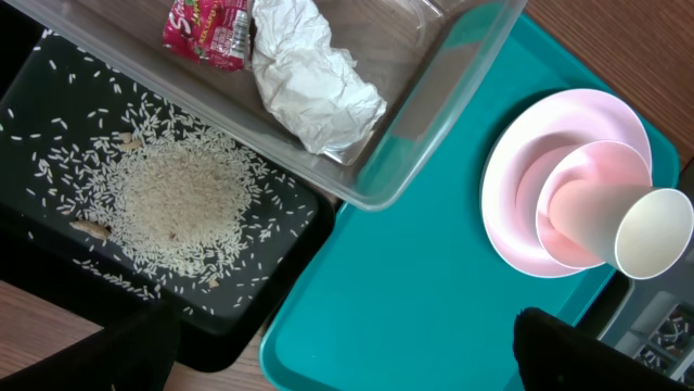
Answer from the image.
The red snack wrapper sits 25cm from the gripper's fingertips.
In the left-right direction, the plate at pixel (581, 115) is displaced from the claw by 22cm to the right.
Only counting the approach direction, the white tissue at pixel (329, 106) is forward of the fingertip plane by 19cm.
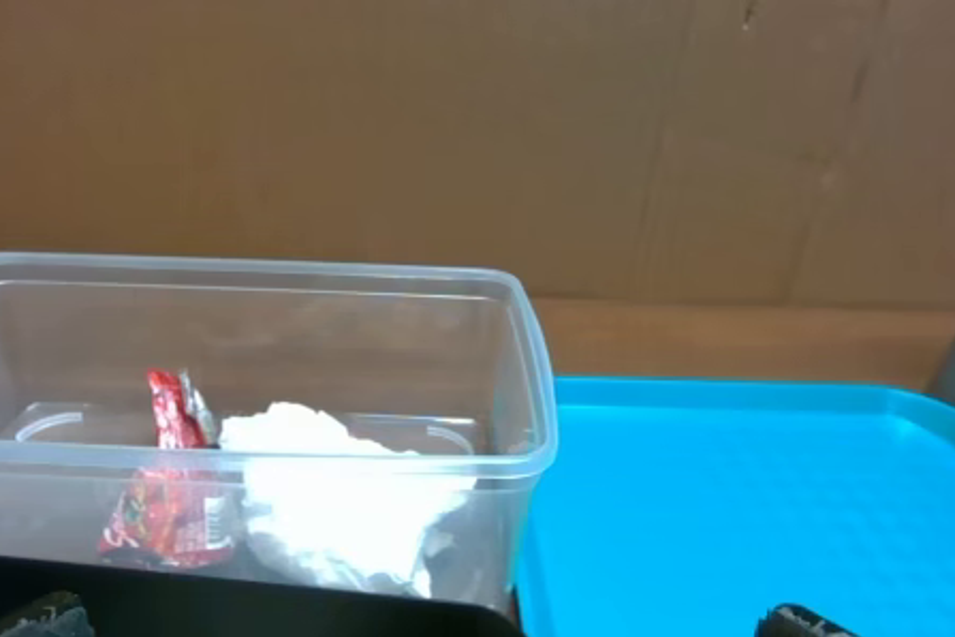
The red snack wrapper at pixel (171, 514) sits 19cm from the gripper's fingertips.
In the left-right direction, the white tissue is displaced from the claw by 3cm to the left.
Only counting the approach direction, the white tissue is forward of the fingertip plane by 14cm.
